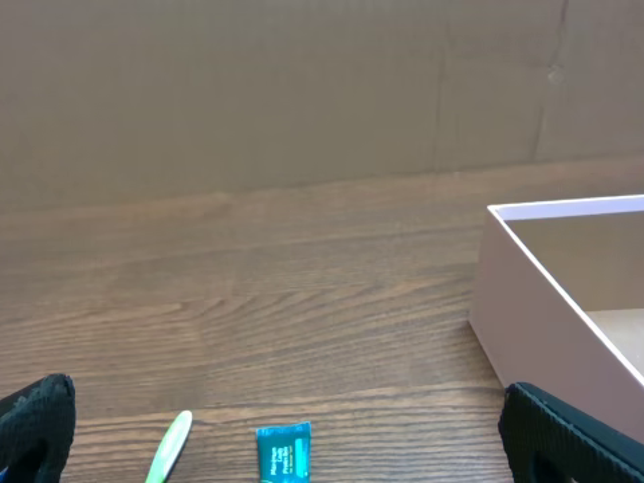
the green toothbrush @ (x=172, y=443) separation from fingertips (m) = 0.208
